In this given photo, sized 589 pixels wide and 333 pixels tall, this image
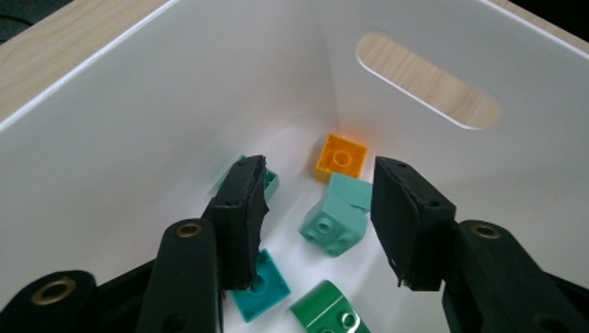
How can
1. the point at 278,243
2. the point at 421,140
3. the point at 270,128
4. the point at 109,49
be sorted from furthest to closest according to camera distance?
the point at 270,128, the point at 278,243, the point at 421,140, the point at 109,49

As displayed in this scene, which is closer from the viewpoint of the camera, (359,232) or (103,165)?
(103,165)

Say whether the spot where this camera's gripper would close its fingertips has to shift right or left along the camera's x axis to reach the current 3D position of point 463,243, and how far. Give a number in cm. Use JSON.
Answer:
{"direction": "right", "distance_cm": 2.7}

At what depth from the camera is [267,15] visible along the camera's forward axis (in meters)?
0.15

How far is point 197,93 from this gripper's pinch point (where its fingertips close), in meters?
0.08

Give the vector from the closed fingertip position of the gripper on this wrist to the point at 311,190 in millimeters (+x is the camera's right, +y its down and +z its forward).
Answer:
(4, 11, 121)

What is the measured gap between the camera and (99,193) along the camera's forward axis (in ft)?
0.41

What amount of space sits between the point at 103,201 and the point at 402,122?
173 mm

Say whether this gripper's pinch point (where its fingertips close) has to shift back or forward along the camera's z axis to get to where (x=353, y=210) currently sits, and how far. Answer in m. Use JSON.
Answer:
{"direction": "forward", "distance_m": 0.083}

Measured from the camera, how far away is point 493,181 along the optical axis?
17.7 centimetres

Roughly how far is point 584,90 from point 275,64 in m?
0.15

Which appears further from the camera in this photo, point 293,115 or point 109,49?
point 293,115

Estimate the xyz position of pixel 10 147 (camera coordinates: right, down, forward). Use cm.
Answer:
(-8.0, -0.5, 8.4)

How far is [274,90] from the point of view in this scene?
0.21 m

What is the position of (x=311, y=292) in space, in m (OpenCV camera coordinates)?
(0.012, 0.084, 0.202)

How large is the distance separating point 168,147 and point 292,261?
0.381 ft

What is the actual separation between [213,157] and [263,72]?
6.4cm

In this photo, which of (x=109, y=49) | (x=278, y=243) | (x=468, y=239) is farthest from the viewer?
(x=278, y=243)

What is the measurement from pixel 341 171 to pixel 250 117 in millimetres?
76

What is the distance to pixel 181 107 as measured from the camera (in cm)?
14.2

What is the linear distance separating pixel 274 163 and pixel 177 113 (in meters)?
0.11

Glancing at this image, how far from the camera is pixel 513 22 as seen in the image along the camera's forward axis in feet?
0.40

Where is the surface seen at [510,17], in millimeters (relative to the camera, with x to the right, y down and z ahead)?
(87, -60, 120)

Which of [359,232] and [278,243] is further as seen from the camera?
[278,243]

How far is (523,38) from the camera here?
0.402ft

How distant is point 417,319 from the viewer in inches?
7.46

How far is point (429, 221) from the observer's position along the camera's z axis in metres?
0.07
